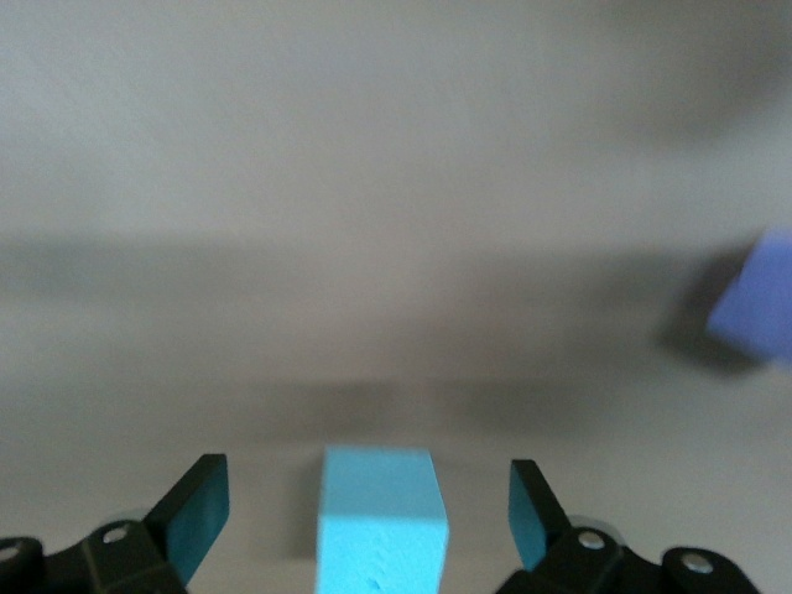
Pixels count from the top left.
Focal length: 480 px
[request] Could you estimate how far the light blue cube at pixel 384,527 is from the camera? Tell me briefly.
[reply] About 0.213 metres.
